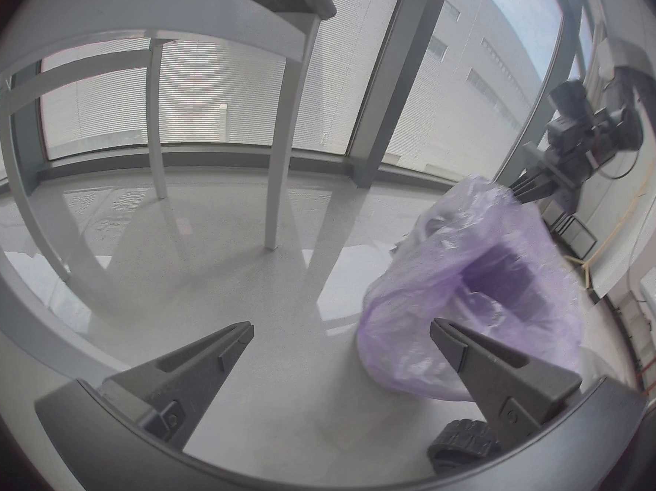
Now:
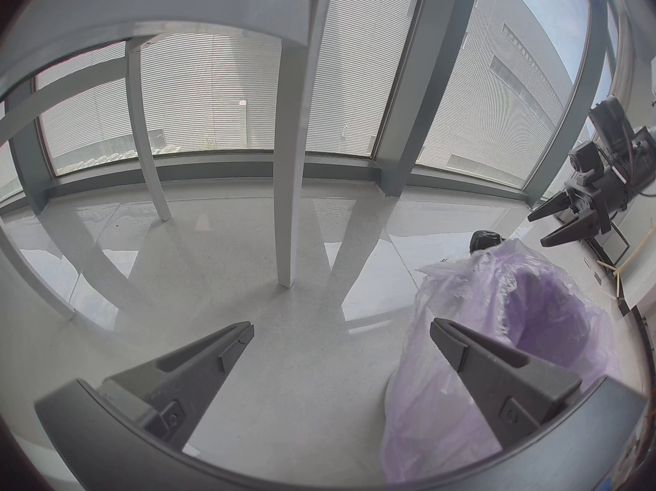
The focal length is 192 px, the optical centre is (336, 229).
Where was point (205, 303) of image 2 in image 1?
[200, 263]
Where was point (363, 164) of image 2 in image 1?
[338, 160]
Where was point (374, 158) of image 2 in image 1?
[347, 156]
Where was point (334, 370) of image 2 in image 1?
[312, 316]
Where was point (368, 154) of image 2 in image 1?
[343, 152]
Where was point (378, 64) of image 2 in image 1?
[354, 76]
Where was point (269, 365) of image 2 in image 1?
[256, 312]
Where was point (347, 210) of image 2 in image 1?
[324, 198]
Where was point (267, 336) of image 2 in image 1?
[254, 288]
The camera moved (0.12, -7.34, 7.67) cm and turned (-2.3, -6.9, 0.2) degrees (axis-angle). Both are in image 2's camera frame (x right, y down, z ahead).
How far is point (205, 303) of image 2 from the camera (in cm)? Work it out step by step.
Match in image 1: (200, 263)
Lens distortion: too large to triangulate
Depth by eye: about 27.8 cm
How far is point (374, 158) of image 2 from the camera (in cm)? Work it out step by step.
Match in image 1: (347, 156)
Lens distortion: small
Without the rotation = (347, 156) rotated by (2.3, 6.9, -0.2) degrees = (371, 146)
Disparity in y = 146 - 158 = -12 px
Pixels from centre = 146 - 229 = -83 px
Depth = (focal length * move down - pixels from centre * move ahead) / disparity = (192 * (-7.34) - (-83) * 7.67) / (-12) = (-1409.28 - (-636.61)) / (-12) = -772.67 / (-12) = 64.4 cm
